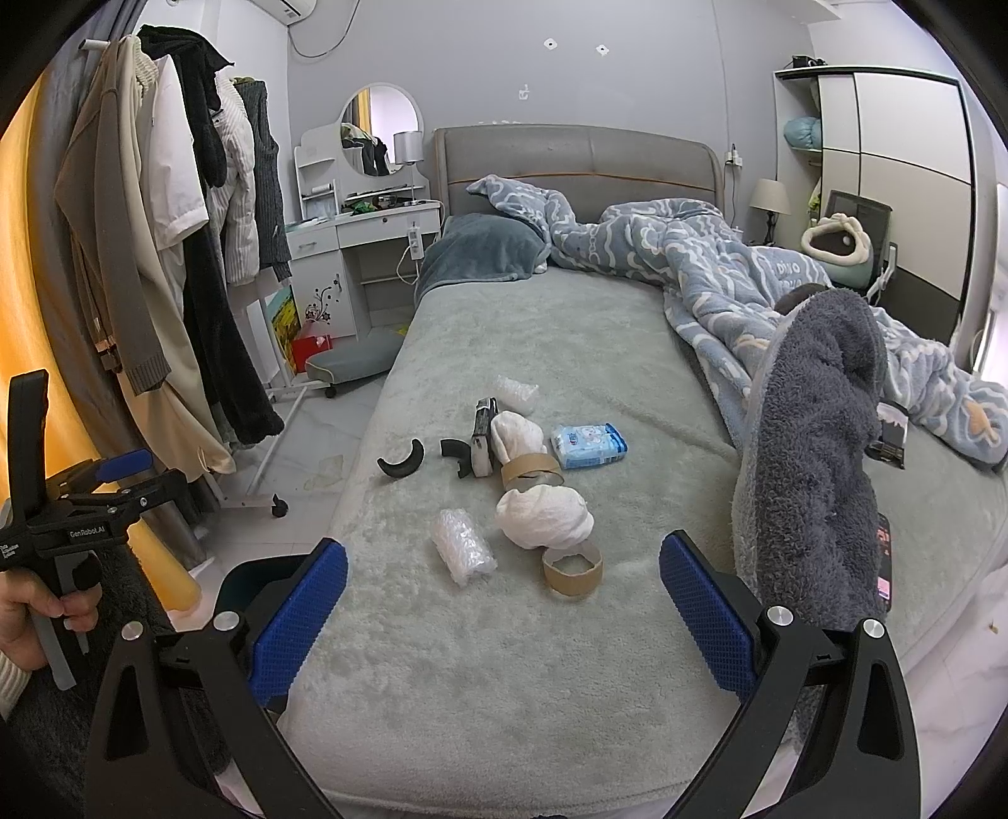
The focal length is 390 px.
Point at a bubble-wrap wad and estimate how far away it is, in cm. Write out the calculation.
Position in the image: (462, 547)
Opposite edges: (440, 556), (480, 534)
Size in the image = sqrt((480 - 440)**2 + (556 - 534)**2) = 46 px
Real size ~ 3.6 cm
Depth = focal length * real size / size in the image = 390 * 3.6 / 46 = 30.5 cm
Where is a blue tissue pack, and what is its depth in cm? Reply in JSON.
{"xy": [589, 446], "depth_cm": 39.4}
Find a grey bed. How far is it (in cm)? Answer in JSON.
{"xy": [567, 353], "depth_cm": 62.8}
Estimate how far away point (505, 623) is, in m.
0.254
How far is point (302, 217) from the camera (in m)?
1.612
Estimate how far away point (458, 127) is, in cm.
149.8
